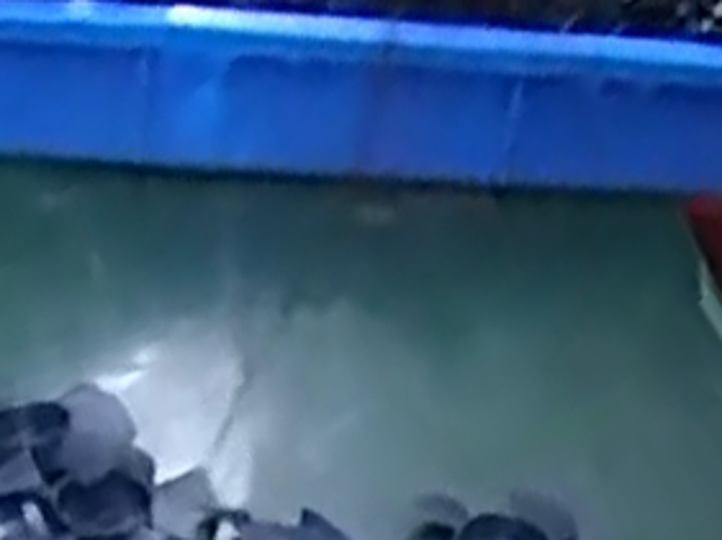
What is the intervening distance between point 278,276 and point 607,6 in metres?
0.192

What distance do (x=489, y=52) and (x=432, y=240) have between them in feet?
0.277

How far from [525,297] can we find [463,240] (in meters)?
0.052

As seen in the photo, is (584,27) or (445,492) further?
(584,27)

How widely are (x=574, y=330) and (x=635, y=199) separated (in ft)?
0.345

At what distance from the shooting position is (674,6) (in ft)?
2.406

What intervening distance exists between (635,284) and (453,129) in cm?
10.6

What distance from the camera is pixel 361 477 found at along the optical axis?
0.562 meters

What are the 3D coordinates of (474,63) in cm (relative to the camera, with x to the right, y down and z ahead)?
(4.8, -8.9, 71.3)

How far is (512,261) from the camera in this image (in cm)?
69.3

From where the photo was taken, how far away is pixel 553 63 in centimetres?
71.5

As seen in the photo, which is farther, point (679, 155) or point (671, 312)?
point (679, 155)

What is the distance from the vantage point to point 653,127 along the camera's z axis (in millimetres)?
727

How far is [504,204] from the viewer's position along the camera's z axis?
0.726 metres

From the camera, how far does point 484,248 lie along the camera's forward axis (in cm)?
70.5

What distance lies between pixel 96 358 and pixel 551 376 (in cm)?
17.1

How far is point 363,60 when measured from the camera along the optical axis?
0.710 metres

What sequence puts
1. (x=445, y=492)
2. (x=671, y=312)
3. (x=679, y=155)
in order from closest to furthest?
1. (x=445, y=492)
2. (x=671, y=312)
3. (x=679, y=155)

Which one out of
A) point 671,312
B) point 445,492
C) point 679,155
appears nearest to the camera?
point 445,492

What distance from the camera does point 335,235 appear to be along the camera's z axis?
71.4 centimetres

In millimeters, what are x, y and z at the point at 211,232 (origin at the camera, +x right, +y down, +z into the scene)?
(-62, -16, 695)

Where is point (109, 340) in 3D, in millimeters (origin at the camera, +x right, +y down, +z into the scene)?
(-96, 27, 635)
